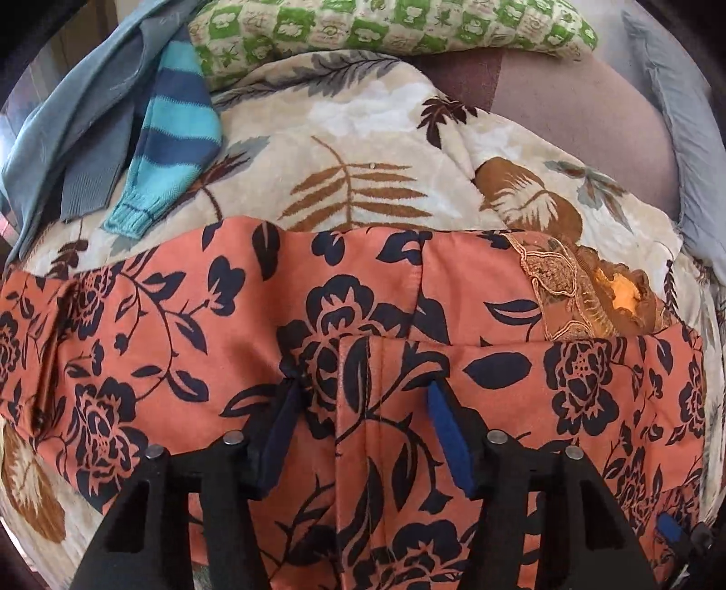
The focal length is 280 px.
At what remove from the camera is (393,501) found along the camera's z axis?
0.094 metres

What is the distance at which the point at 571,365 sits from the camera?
0.115m

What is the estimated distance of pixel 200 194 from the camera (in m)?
0.165

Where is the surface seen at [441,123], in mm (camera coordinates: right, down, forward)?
(72, -172, 204)

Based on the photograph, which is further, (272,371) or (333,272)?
(333,272)

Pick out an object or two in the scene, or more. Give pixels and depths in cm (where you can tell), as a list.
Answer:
- mauve cushion (580, 118)
- green patterned pillow (389, 32)
- cream leaf-patterned blanket (363, 150): 20.2 cm
- gold embroidered neckline (566, 282): 14.1 cm

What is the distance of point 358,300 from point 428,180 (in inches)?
4.87

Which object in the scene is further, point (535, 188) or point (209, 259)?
point (535, 188)

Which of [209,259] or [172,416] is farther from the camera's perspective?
[209,259]

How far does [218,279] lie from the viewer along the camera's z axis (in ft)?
0.382

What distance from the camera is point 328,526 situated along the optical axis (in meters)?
0.090

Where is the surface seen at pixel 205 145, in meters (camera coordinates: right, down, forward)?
(-0.137, -0.147, 0.184)

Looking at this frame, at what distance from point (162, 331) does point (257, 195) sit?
108mm

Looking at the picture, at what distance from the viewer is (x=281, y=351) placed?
0.114m

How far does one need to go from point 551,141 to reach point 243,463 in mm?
499

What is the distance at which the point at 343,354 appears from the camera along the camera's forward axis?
0.114m

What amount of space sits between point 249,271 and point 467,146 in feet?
0.767

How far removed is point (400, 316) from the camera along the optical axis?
0.130 m
